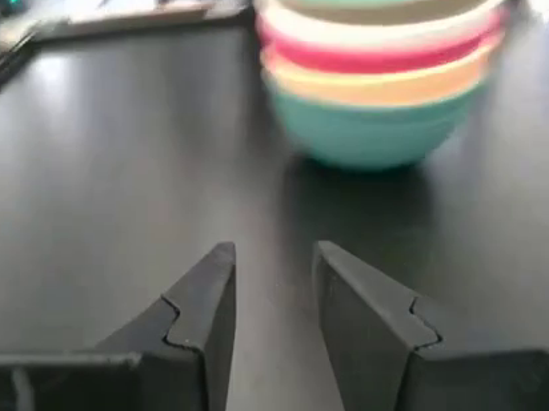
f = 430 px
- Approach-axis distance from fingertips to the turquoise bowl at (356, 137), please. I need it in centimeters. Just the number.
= 18.4
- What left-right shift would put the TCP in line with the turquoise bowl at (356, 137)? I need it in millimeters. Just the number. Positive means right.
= +69
